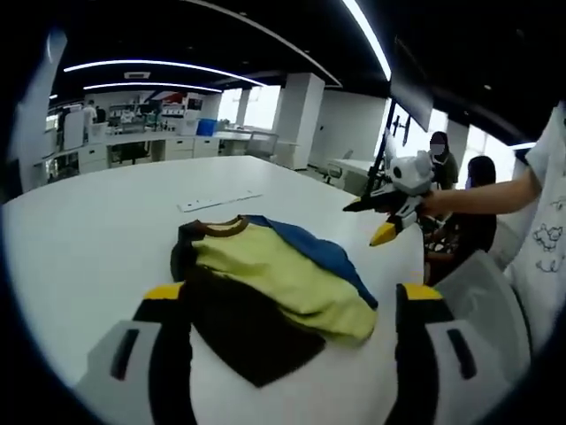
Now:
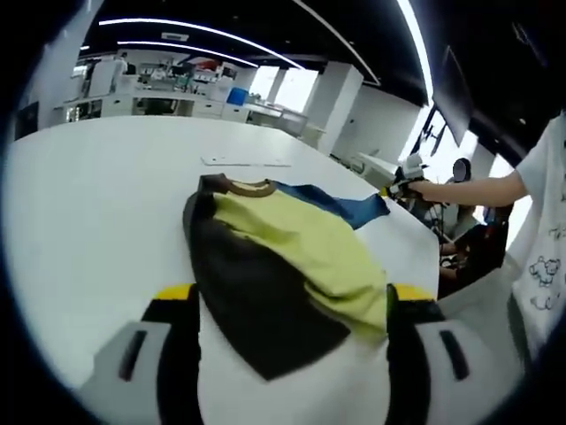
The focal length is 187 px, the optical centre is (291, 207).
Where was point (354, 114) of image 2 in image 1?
[322, 121]
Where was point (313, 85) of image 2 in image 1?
[278, 100]
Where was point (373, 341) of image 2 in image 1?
[349, 346]
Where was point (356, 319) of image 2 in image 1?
[327, 330]
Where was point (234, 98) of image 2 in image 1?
[203, 130]
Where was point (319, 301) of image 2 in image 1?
[292, 319]
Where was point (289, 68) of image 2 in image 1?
[252, 87]
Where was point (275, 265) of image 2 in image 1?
[250, 296]
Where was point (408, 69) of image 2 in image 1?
[367, 65]
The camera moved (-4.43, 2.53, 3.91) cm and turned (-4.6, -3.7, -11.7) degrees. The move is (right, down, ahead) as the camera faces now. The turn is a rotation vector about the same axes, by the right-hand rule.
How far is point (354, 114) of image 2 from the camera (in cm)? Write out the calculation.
Same point in image 1: (322, 121)
Lens distortion: too large to triangulate
Depth: about 480.5 cm
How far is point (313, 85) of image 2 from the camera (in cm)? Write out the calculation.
Same point in image 1: (278, 100)
Lens distortion: too large to triangulate
Depth: about 492.6 cm
